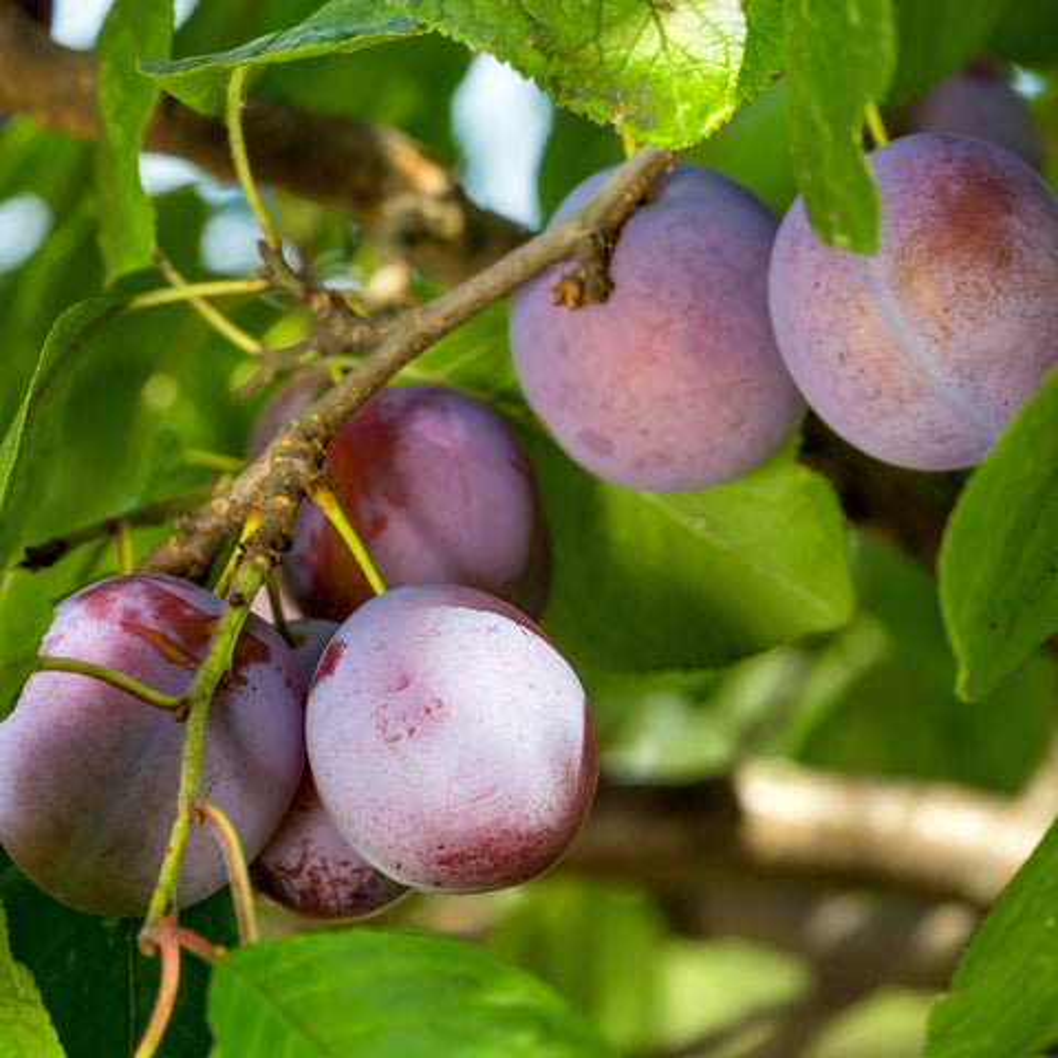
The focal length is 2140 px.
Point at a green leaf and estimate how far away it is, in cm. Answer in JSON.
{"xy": [691, 563], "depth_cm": 35.9}
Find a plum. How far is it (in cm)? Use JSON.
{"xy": [664, 342], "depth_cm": 29.8}
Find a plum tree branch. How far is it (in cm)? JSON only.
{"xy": [375, 369], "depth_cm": 28.7}
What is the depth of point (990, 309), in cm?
26.5
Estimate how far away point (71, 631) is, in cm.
26.6
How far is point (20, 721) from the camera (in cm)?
26.2
